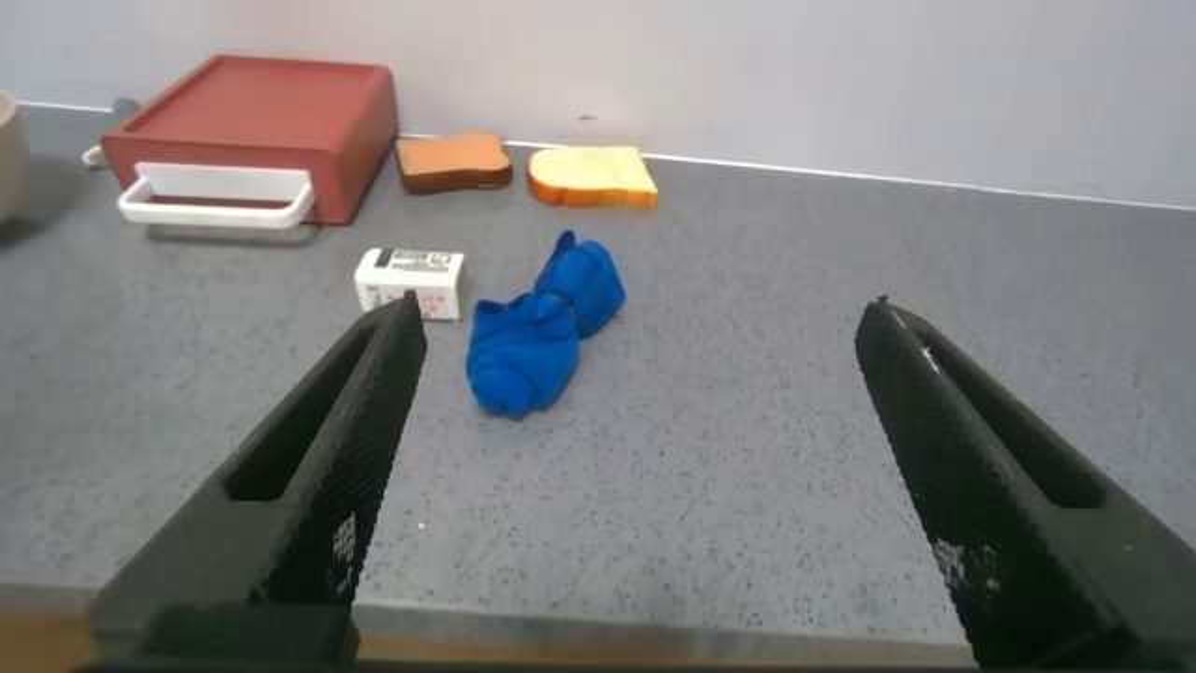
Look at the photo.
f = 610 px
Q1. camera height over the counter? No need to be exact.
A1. roughly 327 millimetres

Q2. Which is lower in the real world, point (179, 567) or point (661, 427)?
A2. point (661, 427)

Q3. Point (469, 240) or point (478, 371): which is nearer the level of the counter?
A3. point (469, 240)

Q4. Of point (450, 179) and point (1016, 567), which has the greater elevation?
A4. point (1016, 567)

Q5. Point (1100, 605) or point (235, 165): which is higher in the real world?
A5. point (1100, 605)

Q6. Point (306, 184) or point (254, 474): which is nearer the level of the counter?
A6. point (306, 184)

